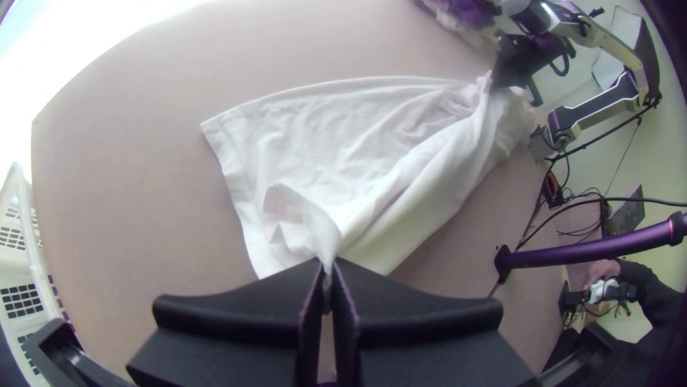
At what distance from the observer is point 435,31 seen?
457 mm

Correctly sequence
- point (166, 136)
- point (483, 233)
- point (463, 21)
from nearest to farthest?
1. point (166, 136)
2. point (483, 233)
3. point (463, 21)

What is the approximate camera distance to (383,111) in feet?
1.062

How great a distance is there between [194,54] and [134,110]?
0.126m

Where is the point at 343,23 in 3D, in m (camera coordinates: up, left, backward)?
(0.332, -0.034, -0.383)

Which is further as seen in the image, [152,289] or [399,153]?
[399,153]

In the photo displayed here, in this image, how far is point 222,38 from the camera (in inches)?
12.52

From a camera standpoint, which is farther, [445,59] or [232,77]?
[445,59]

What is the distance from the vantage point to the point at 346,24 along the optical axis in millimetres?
384

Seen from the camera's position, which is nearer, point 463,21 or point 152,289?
point 152,289

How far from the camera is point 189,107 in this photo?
280 millimetres

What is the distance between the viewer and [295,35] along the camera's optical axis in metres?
0.349

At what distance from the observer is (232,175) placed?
266 millimetres

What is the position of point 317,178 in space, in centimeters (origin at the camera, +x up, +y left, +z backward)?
(2.2, 1.0, -27.6)

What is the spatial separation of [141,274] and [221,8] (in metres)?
0.468

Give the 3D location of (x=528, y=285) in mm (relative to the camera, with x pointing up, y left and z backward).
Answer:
(-174, -403, -346)

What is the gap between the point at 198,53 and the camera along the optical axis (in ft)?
0.992

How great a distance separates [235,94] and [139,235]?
0.220 meters

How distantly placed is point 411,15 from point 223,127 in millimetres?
518

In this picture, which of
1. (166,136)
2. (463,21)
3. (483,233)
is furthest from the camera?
(463,21)

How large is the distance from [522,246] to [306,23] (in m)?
0.582

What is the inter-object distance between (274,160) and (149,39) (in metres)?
0.356

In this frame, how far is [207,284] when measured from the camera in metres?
0.238
